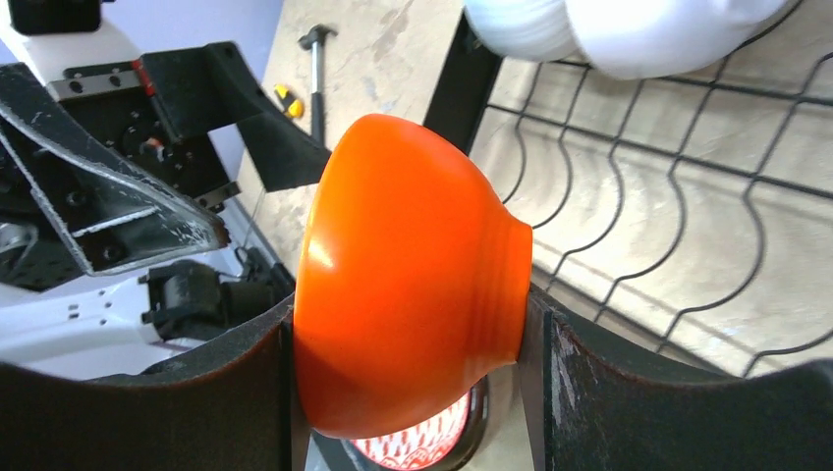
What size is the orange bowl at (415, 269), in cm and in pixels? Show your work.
Physical span: about 8.4 cm
Edge pixels: (392, 432), (433, 134)
Span in pixels = sqrt((433 - 392)^2 + (432 - 134)^2) = 301 px
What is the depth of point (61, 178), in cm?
19.1
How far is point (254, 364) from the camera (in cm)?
8.3
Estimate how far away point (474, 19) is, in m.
0.23
